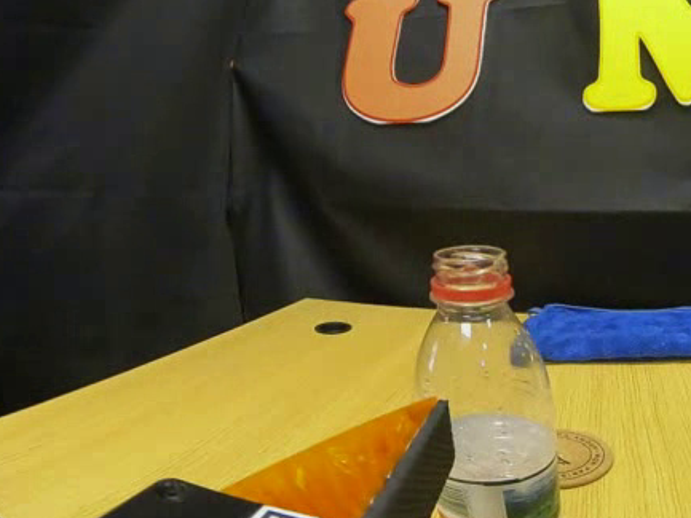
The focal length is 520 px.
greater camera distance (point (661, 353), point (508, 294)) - point (661, 353)
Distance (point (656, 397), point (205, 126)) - 86 centimeters
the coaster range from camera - 33 centimeters
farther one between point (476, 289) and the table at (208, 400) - the table at (208, 400)
